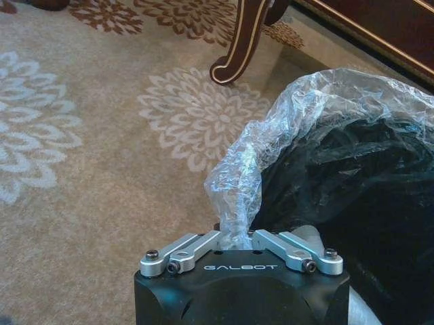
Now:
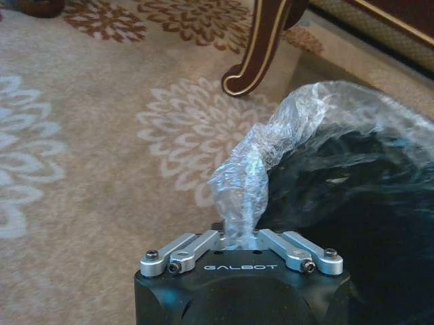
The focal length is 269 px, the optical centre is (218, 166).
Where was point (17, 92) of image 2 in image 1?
[37, 75]
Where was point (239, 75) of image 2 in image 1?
[225, 65]
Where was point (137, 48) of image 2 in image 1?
[135, 39]
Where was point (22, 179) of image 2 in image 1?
[49, 145]
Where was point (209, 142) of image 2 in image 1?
[199, 121]
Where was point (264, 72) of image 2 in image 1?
[247, 63]
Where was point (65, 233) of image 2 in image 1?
[86, 186]
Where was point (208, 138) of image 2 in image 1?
[199, 118]
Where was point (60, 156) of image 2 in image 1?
[77, 128]
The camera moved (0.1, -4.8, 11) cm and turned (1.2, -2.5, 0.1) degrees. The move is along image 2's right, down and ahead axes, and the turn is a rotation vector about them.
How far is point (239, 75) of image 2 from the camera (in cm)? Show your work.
Match in image 1: (225, 65)
Lens distortion: small
With the camera's turn undone = (225, 65) rotated by (-1.2, 2.5, -0.1) degrees = (236, 71)
Parallax in y = 71 - 75 = -4 px, too small to triangulate
Depth by eye ≈ 68.9 cm
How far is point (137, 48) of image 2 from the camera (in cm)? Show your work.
Match in image 1: (135, 39)
Lens distortion: small
With the camera's turn undone = (135, 39) rotated by (-1.2, 2.5, -0.1) degrees = (148, 47)
Parallax in x = 148 - 137 = 11 px
Pixels from centre = 148 - 218 = -70 px
Depth = (focal length * move right - pixels from centre * move ahead) / parallax = (269 * 0.1 - (-70) * 11) / 11 = (26.9 - (-770)) / 11 = 796.9 / 11 = 72.4 cm
